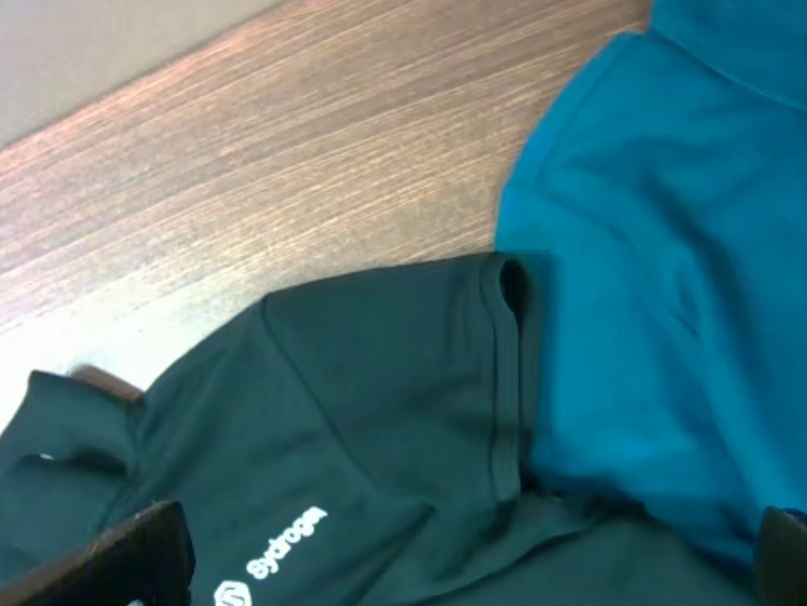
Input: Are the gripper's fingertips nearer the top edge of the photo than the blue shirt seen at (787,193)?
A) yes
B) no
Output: B)
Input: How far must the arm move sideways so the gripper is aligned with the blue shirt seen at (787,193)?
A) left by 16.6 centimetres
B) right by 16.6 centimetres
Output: B)
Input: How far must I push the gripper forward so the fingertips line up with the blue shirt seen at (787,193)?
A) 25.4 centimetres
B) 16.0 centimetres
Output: A)
